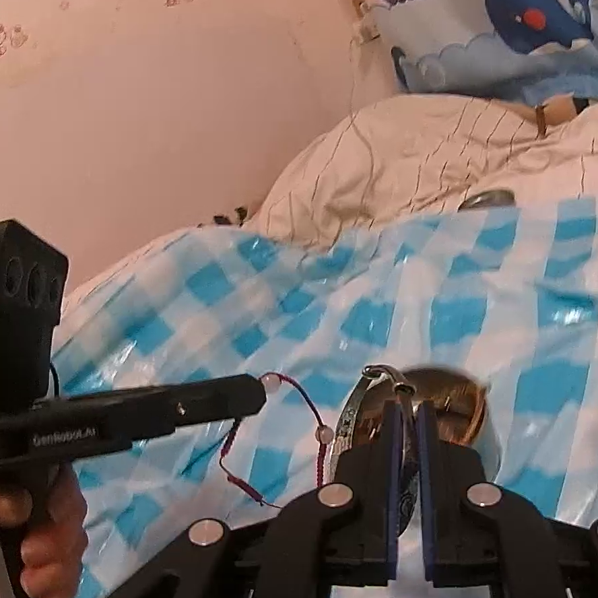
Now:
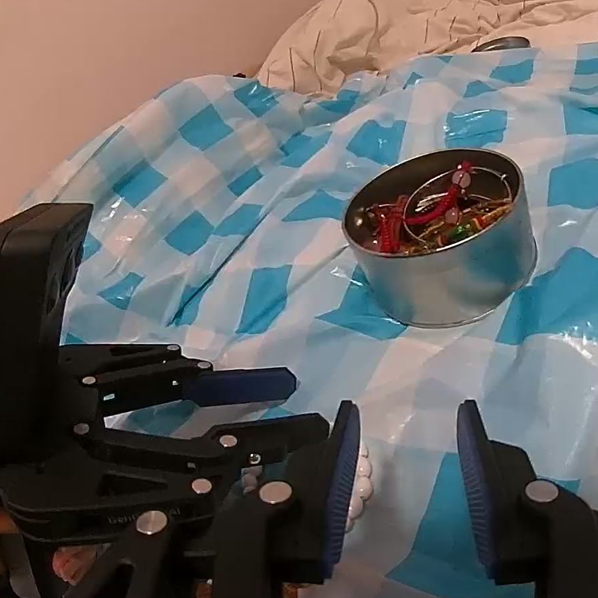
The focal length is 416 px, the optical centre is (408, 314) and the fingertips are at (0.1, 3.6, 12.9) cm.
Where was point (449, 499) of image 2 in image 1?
out of view
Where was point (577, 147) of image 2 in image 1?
[546, 343]
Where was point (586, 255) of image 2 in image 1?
[537, 475]
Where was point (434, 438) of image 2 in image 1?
out of view
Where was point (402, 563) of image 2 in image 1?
out of view
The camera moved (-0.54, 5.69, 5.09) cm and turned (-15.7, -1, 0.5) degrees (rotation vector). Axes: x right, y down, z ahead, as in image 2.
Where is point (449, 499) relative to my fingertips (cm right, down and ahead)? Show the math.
Same point in image 1: out of view, so can't triangulate
Depth: about 13.6 cm
Right of the camera: about 1.4 cm
Down from the camera: about 6.6 cm
From the fingertips = (right, down, depth) - fingertips = (1.4, 6.6, 13.6) - (0.1, 3.6, 12.9) = (1.3, 3.0, 0.7) cm
Between the fingers? no
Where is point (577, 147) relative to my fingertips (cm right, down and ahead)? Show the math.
Same point in image 1: (546, 343)
Lens distortion: too large to triangulate
Depth: about 26.9 cm
Right of the camera: about 12.4 cm
Down from the camera: about -12.2 cm
From the fingertips = (right, down, depth) - fingertips = (12.4, -12.2, 26.9) - (0.1, 3.6, 12.9) = (12.3, -15.8, 14.0) cm
Between the fingers? no
